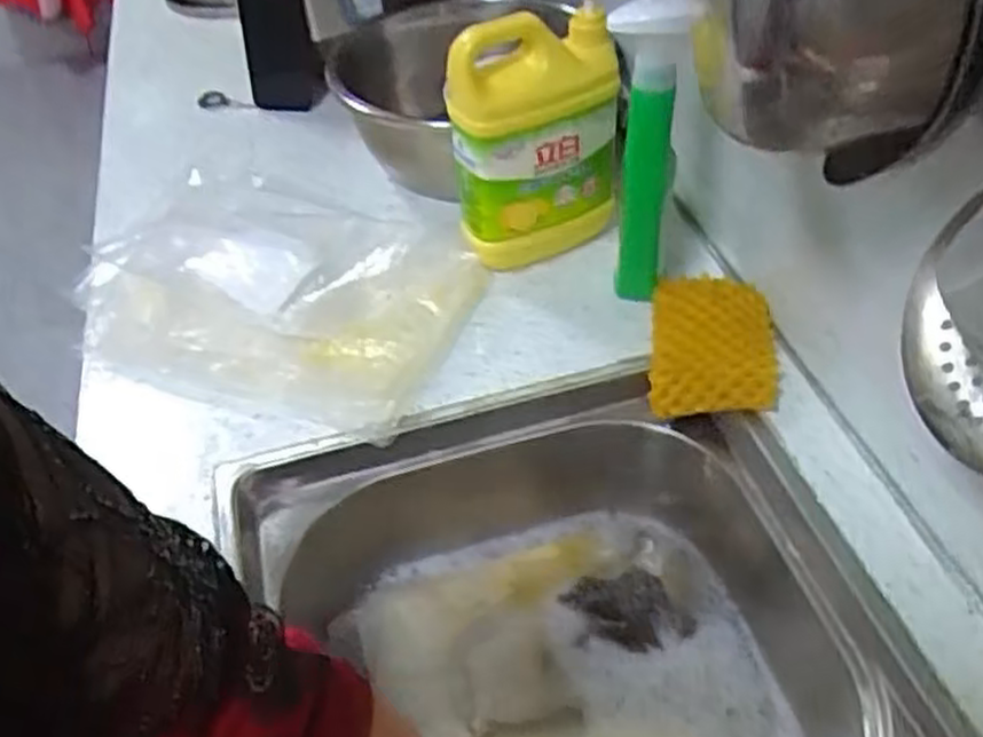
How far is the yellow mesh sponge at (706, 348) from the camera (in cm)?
68.3
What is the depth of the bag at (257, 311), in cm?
72.0
